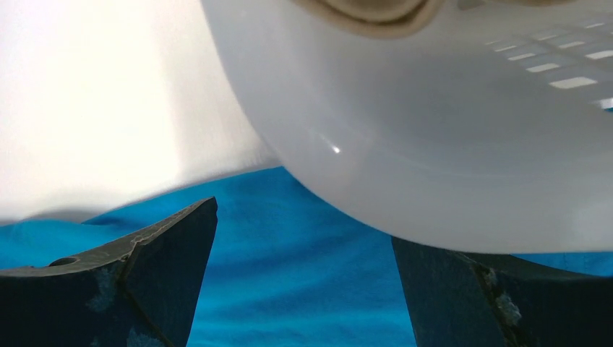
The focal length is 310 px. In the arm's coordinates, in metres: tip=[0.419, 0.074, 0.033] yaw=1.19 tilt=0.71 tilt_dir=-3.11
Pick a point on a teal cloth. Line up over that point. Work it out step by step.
Teal cloth: pixel (289, 238)
Going straight down, the gripper lands at: (311, 200)
Error right in the picture ≈ -0.012 m
Error up in the picture ≈ -0.023 m
Picture right, in the arm's axes = (cos(yaw), sin(yaw)) = (cos(1.19), sin(1.19)) = (0.372, 0.928)
Picture up, in the arm's axes = (-sin(yaw), cos(yaw)) = (-0.928, 0.372)
Move = error right × picture right + error up × picture up = -0.012 × (0.372, 0.928) + (-0.023) × (-0.928, 0.372) = (0.017, -0.020) m
New position = tip + move = (0.419, 0.074) + (0.017, -0.020) = (0.436, 0.054) m
Distance to move = √(0.017² + (-0.020)²) = 0.026 m
Already lined up (within 0.02 m)? 0.026 ≥ 0.02, so no
